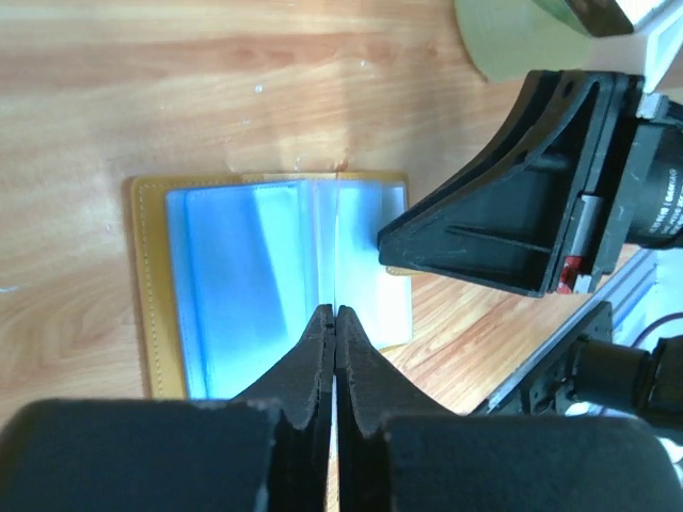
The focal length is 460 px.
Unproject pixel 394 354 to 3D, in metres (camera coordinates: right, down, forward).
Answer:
(0.033, 0.061, 0.286)

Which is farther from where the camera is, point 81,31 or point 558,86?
point 558,86

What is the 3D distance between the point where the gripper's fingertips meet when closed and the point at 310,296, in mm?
75

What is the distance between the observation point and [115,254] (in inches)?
6.74

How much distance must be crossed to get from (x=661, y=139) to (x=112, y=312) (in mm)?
239

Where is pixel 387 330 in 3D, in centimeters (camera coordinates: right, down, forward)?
(2.6, 4.2, 26.3)

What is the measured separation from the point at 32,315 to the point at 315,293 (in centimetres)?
11.6

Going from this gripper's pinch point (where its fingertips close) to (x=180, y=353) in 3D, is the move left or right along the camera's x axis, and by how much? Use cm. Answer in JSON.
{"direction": "left", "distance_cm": 6.3}

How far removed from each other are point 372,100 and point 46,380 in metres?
0.20

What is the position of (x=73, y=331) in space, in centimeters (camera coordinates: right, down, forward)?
(-9.6, 2.7, 16.3)

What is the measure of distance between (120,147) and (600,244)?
0.20 meters

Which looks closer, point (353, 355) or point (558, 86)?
point (353, 355)

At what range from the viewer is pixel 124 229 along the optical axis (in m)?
0.17

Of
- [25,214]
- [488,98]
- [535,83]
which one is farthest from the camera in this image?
[488,98]

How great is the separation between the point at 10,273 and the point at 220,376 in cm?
8.5

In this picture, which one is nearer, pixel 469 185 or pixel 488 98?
pixel 469 185

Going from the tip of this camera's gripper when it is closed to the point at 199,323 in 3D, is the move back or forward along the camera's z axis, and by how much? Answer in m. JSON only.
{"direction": "forward", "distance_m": 0.038}

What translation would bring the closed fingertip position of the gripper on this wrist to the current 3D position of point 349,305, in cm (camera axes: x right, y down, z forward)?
(0.6, 0.7, 9.2)

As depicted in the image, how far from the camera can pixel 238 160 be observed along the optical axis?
202 mm

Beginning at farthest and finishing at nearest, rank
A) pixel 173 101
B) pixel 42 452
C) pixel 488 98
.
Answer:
pixel 488 98
pixel 173 101
pixel 42 452

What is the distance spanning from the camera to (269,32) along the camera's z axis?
20.7 cm

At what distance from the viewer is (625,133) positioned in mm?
191

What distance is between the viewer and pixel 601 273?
0.684 feet

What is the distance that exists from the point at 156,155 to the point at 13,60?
0.05 m

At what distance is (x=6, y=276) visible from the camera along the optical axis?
149 mm

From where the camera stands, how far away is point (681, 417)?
364 mm

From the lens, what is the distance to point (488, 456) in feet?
0.10
